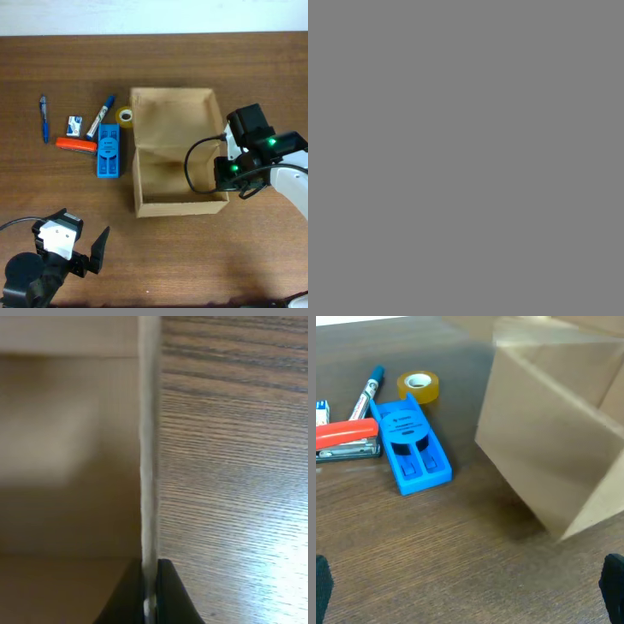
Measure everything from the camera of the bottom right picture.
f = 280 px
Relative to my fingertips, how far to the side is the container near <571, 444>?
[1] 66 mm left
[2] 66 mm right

2

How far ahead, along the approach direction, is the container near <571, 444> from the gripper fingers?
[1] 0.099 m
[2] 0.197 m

1

